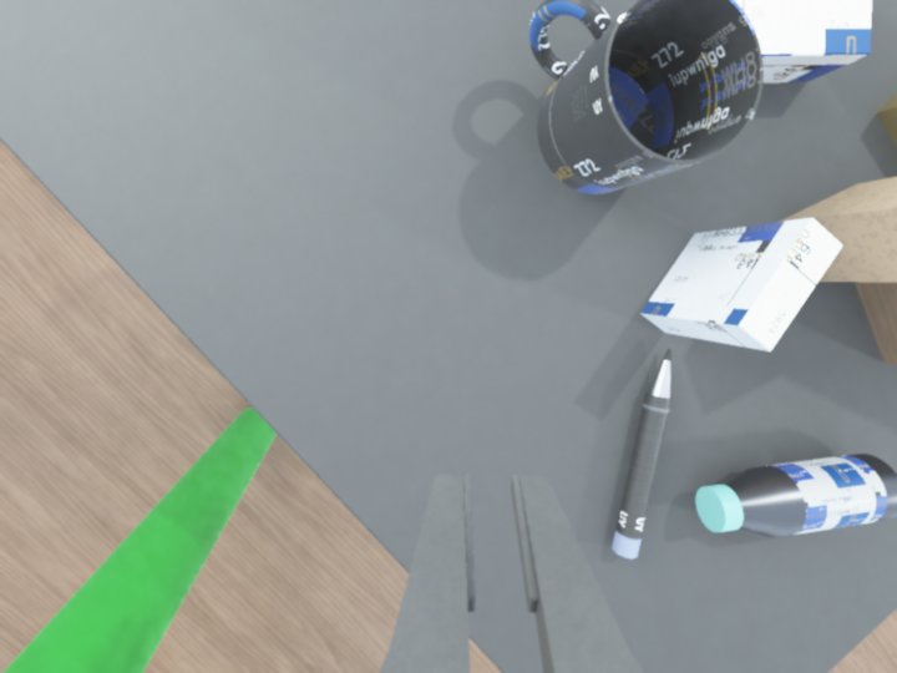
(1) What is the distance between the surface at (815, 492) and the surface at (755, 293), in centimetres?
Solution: 17.2 cm
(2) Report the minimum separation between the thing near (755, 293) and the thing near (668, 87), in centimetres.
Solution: 5.8 cm
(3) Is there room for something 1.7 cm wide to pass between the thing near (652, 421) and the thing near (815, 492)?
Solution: yes
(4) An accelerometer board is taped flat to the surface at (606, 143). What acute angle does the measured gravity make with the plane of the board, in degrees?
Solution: 0°
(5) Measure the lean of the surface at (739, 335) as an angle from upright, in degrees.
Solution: 1°
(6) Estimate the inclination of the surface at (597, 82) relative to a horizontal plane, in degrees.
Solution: 90°
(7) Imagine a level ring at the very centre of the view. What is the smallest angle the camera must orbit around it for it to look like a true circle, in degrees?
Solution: 12°
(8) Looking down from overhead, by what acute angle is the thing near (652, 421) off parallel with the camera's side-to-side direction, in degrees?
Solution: 80°
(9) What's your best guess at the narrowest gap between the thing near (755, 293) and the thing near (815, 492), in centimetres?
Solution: 10.9 cm
